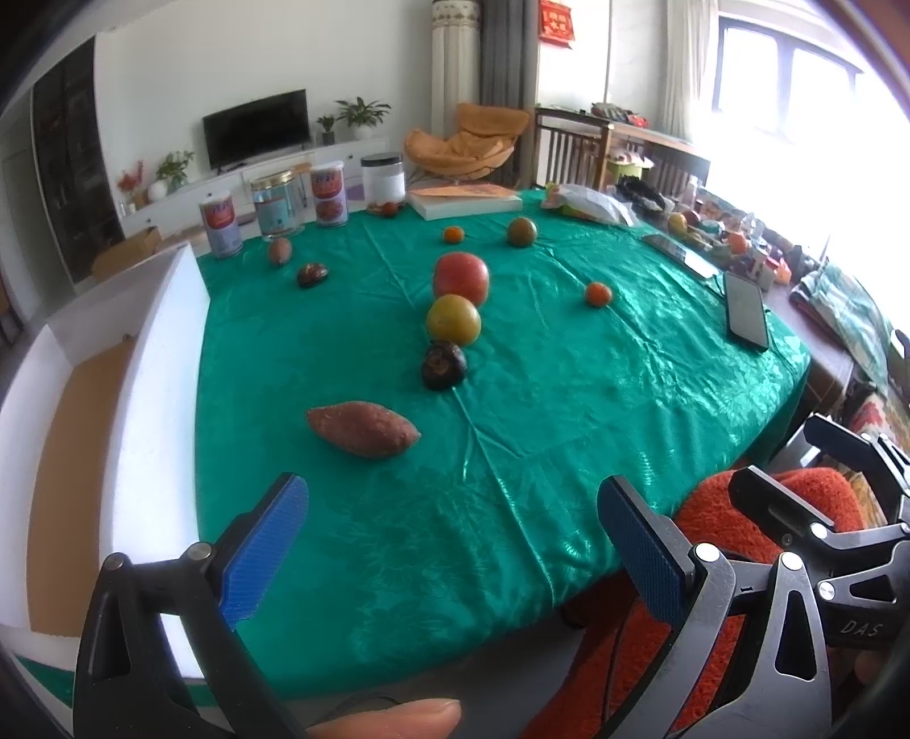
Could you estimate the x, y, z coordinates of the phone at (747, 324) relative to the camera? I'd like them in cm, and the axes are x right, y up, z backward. (43.8, 7.5, -37.7)
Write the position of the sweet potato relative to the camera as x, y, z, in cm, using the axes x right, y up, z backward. (-6.0, -3.8, -24.0)
